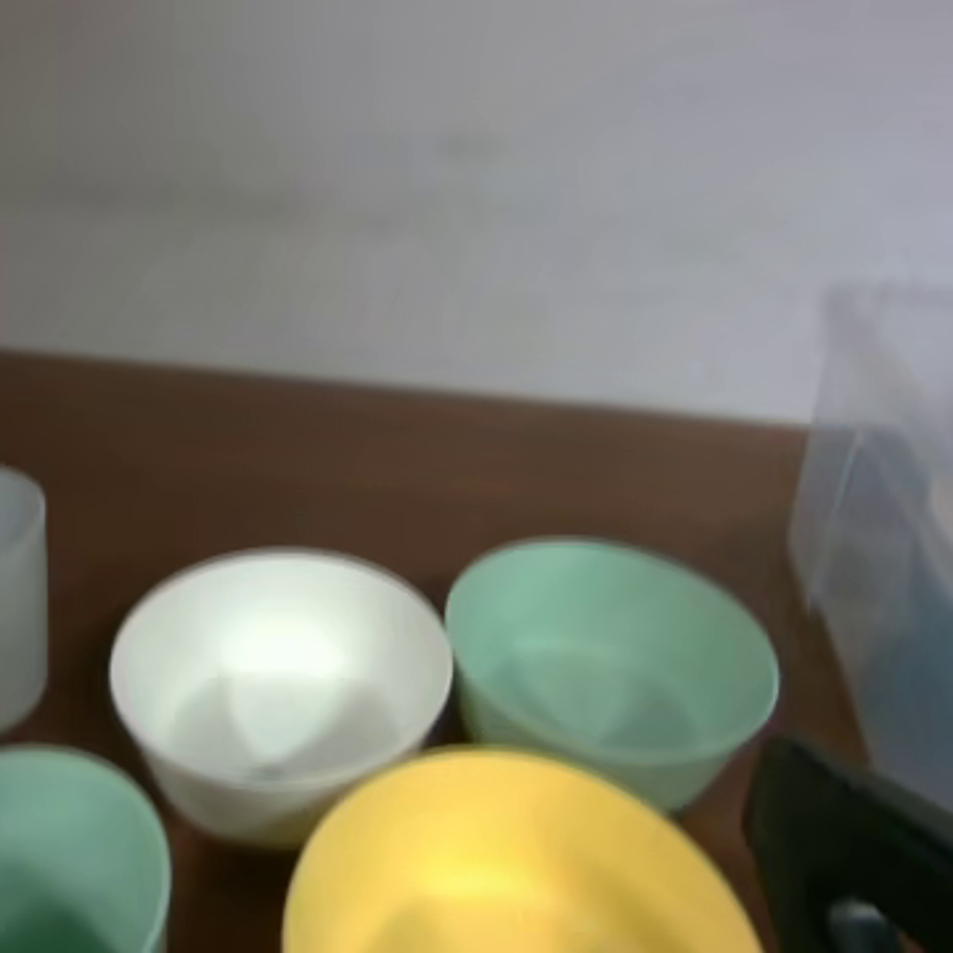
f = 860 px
Quick one: left or right to back the gripper off from the yellow bowl seen at (488, 851)? Left
Should the gripper go down or up in the frame to narrow its gap to the yellow bowl seen at (488, 851)? Down
Moving 9 centimeters along the pointing direction, do the gripper's fingertips overshoot the yellow bowl seen at (488, 851)? Write 1 for yes and 0 for no. 0
